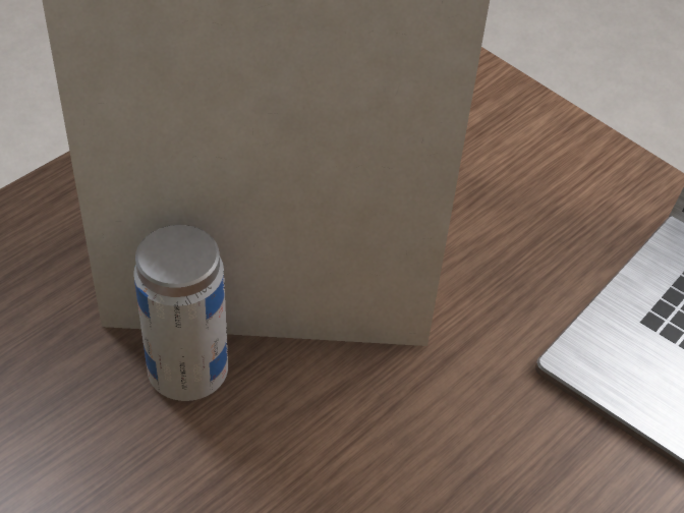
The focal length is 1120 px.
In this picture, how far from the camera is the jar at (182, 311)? 83 cm.
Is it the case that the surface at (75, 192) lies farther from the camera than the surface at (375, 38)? Yes.
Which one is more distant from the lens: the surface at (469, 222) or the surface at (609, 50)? The surface at (609, 50).
